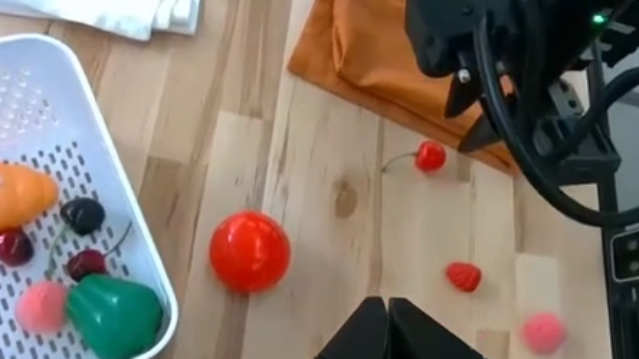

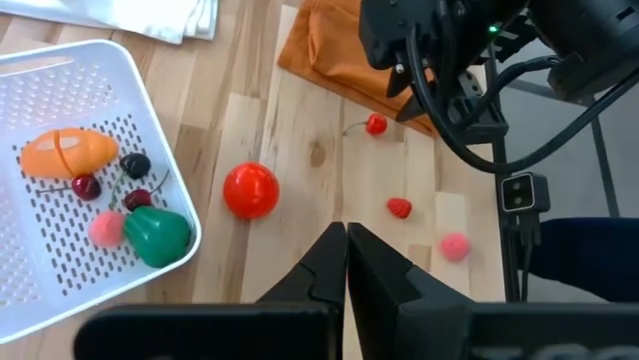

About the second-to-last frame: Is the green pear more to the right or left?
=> left
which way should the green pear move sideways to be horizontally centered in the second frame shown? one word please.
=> right
